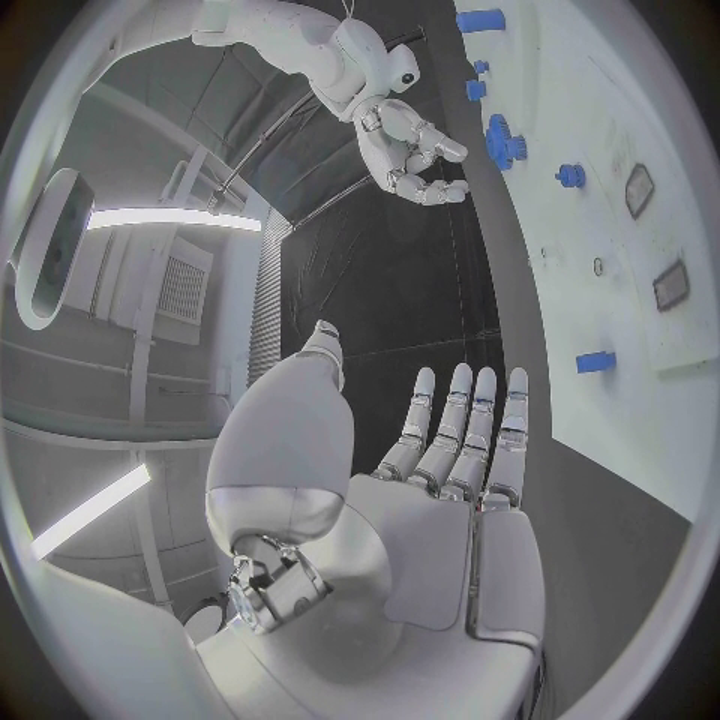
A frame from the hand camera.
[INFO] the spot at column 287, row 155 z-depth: 90.4cm
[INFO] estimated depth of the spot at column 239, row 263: 178.0cm
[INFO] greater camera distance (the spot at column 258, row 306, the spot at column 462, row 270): The spot at column 258, row 306
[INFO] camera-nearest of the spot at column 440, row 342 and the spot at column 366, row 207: The spot at column 440, row 342
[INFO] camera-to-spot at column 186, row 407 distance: 160.6cm
